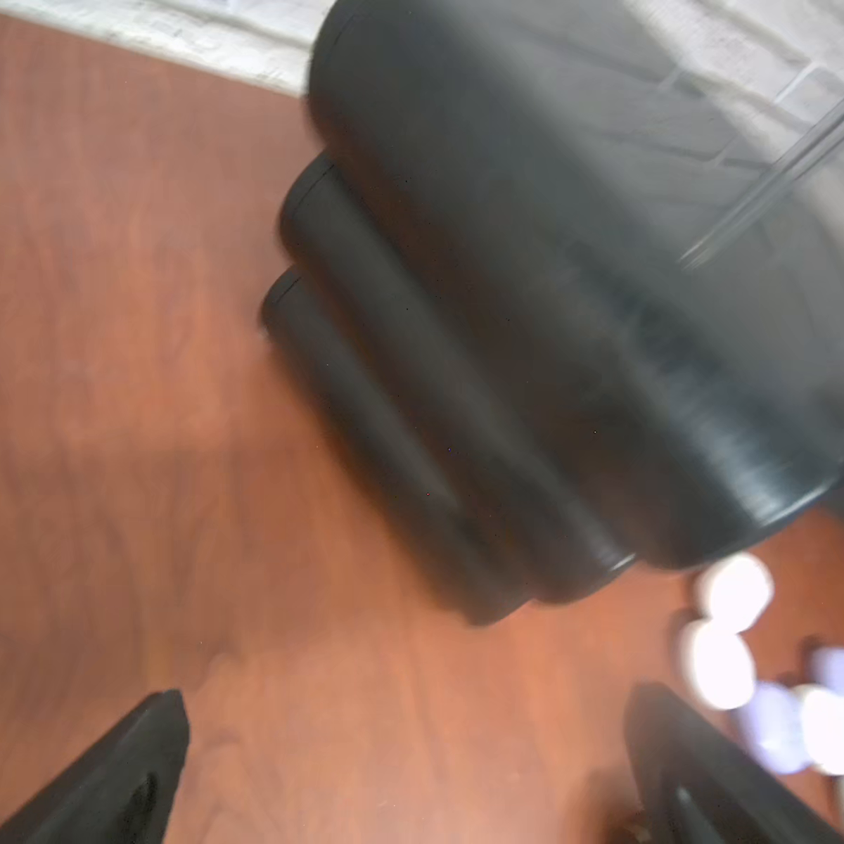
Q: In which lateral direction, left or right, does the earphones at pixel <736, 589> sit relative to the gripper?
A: right
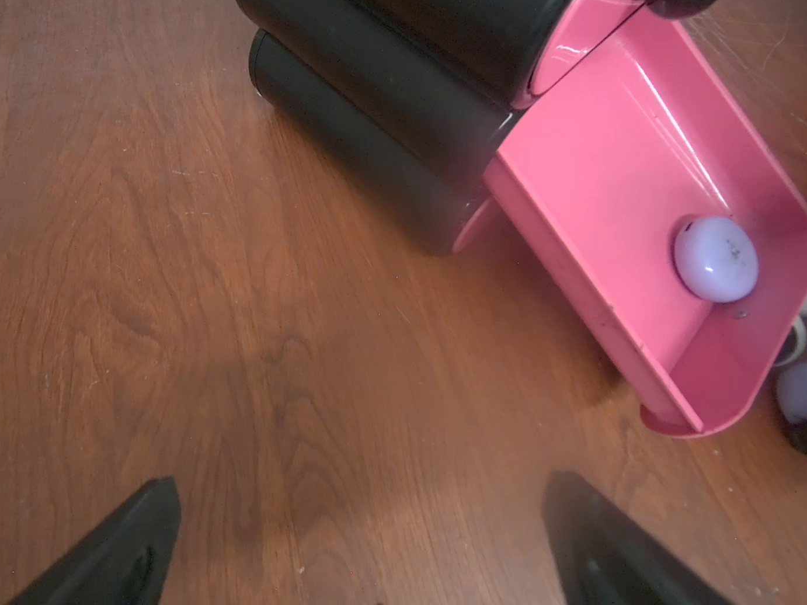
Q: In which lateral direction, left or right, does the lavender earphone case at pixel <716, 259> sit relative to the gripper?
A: right
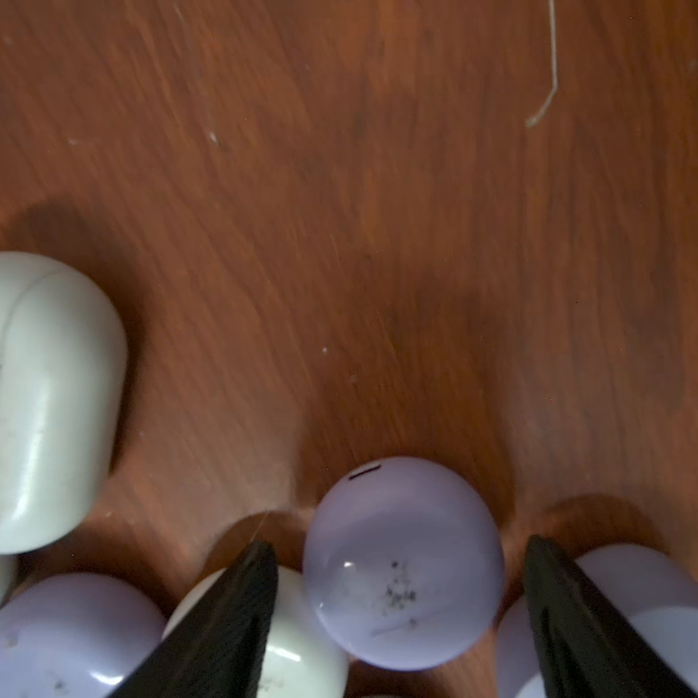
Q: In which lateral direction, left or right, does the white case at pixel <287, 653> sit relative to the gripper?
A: left
